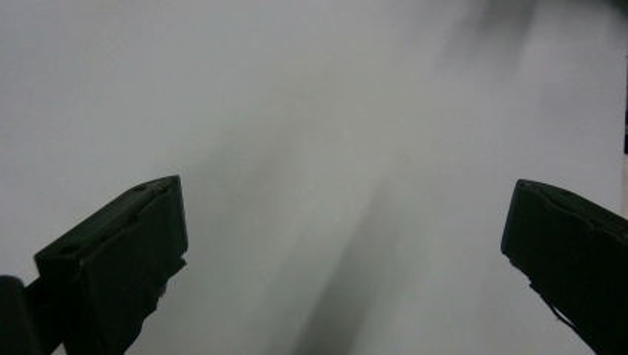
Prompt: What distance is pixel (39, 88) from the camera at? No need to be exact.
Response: approx. 18cm

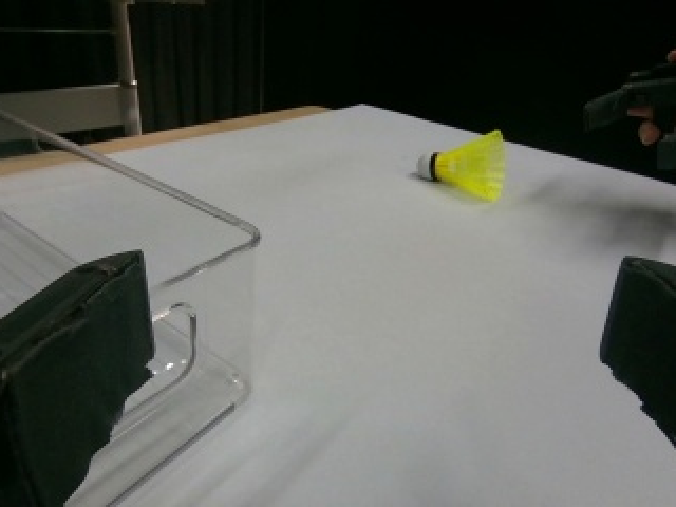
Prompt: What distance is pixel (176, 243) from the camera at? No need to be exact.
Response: approx. 20cm

